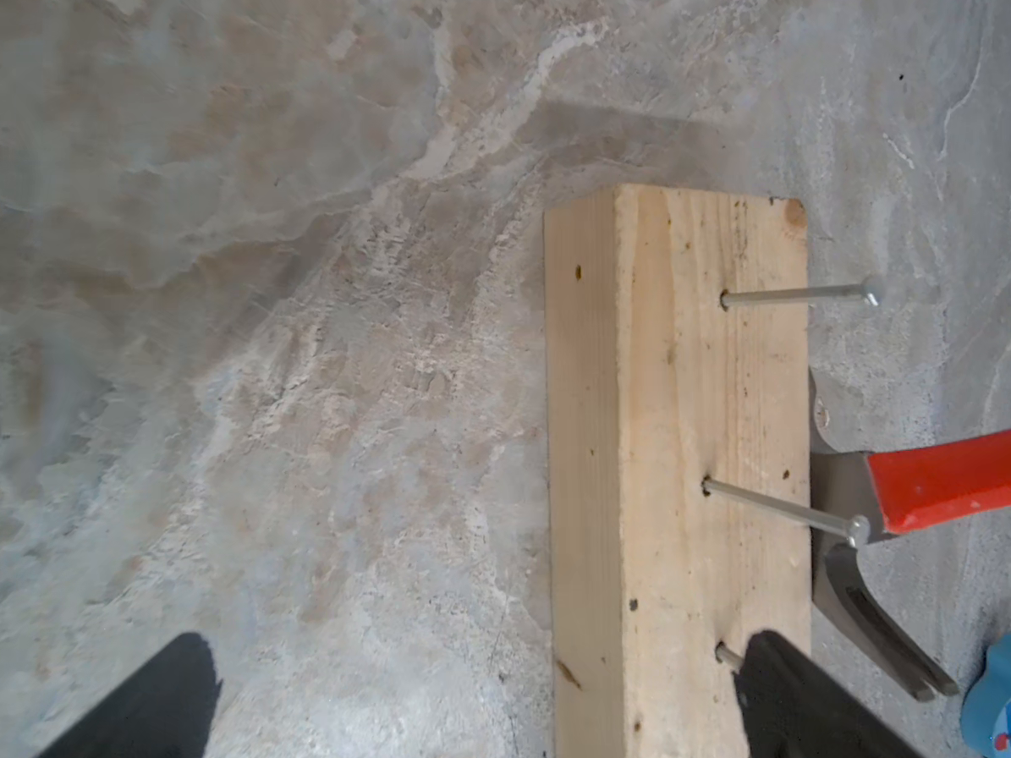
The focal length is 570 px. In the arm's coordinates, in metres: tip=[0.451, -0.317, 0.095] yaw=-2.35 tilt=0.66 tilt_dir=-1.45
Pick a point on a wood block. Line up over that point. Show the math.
Wood block: at (675, 379)
Where the gripper would land: (365, 523)
Offset right in the picture ≈ 0.082 m
Offset up in the picture ≈ 0.038 m
Picture right, in the arm's axes = (cos(yaw), sin(yaw)) = (cos(-2.35), sin(-2.35)) = (-0.703, -0.711)
Picture up, in the arm's axes = (-sin(yaw), cos(yaw)) = (0.711, -0.703)
Move = offset right * picture right + offset up * picture up = 0.082 * (-0.703, -0.711) + 0.038 * (0.711, -0.703) = (-0.031, -0.085) m
New position = tip + move = (0.451, -0.317) + (-0.031, -0.085) = (0.420, -0.402) m
Distance to move = sqrt((-0.031)^2 + (-0.085)^2) = 0.090 m
Lined up already (within 0.02 m)? 0.090 >= 0.02, so no
